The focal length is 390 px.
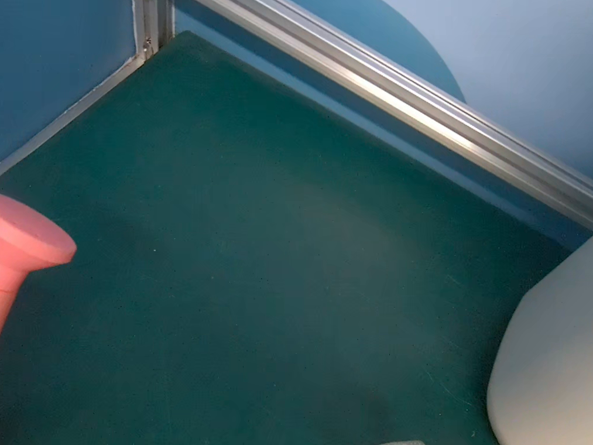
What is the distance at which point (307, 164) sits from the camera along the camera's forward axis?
0.420 meters

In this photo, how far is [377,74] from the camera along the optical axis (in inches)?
15.36

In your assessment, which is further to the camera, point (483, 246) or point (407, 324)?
point (483, 246)

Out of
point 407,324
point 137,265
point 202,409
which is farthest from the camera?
point 407,324

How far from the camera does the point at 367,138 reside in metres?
0.471

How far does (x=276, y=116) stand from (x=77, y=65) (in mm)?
194

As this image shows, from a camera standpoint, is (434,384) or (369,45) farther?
(369,45)

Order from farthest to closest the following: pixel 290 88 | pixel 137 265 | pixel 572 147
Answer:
pixel 290 88, pixel 572 147, pixel 137 265

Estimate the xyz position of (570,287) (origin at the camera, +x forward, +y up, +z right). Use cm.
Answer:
(28.4, -4.6, 20.8)

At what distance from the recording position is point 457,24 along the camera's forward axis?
1.274ft

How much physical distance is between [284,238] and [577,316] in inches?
9.13

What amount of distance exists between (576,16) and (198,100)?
13.55 inches

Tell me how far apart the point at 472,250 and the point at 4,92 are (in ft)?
1.469

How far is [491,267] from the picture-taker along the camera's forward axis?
1.331 feet

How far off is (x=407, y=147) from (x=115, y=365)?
14.56 inches

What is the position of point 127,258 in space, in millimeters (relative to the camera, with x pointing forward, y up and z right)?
(309, -28, -129)

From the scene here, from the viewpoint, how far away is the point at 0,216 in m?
0.172

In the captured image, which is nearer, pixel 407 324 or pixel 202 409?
pixel 202 409

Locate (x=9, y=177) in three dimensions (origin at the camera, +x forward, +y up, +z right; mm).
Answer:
(325, 29, -220)

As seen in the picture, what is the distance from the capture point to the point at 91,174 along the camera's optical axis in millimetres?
346

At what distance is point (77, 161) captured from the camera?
35.1 centimetres

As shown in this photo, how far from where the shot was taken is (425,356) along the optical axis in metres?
0.323

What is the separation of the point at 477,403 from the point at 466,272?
0.418 feet
